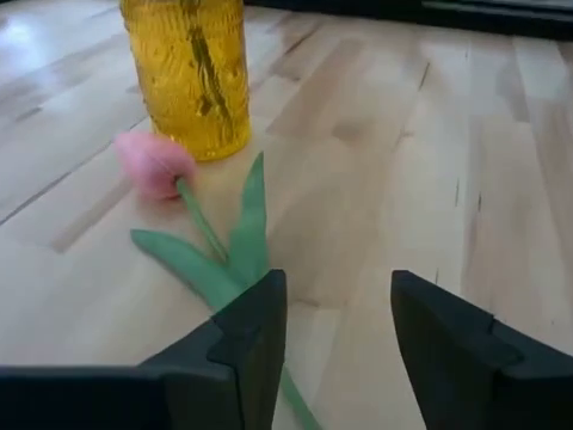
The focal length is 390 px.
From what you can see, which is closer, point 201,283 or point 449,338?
point 449,338

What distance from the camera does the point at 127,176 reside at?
0.232 meters

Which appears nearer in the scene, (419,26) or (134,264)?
(134,264)

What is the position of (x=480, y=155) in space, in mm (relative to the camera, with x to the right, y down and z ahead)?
(127, -39, 247)

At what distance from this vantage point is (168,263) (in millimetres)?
179

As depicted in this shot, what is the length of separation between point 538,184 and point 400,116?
107mm

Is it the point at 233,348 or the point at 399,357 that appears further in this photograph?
the point at 399,357

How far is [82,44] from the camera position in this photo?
0.405 m

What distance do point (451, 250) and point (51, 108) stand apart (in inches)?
11.73

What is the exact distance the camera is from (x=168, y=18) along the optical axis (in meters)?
0.191

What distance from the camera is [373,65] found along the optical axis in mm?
364

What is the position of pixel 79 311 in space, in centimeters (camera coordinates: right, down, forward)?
(-8.5, 3.9, 16.1)

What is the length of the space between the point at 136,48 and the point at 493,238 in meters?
0.206

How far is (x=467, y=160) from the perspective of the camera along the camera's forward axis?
0.797 ft

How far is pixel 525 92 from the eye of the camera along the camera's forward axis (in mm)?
320

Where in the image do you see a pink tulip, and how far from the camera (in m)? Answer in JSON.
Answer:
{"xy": [155, 161], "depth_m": 0.201}

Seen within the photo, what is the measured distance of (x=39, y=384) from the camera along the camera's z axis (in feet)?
0.117

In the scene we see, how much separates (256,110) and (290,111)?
0.026 m
